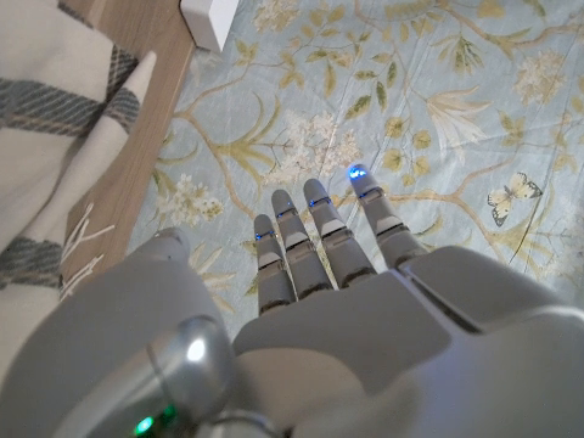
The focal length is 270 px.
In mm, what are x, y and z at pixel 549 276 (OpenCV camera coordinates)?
(381, 79, 397)

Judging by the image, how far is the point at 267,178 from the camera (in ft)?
1.395

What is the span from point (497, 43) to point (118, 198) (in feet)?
2.013

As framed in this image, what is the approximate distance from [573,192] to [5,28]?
26.16 inches

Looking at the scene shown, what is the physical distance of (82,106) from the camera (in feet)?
0.898

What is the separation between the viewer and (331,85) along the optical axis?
1.442 ft

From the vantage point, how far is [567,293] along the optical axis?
1.288 feet

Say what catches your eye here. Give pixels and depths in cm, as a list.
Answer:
- floral curtain [494, 111]: 42.6 cm

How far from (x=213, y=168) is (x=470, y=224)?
1.319ft

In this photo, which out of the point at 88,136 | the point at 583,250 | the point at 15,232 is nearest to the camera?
the point at 15,232

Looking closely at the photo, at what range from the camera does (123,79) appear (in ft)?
1.048

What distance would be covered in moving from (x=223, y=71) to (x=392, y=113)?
281 mm

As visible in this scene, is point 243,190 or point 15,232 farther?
point 243,190

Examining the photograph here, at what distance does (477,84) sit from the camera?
431 mm

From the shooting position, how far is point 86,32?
262 mm

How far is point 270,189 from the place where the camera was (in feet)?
1.388

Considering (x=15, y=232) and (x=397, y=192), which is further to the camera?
(x=397, y=192)

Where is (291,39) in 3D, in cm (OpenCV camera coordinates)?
(-0.1, -27.3, 45.5)
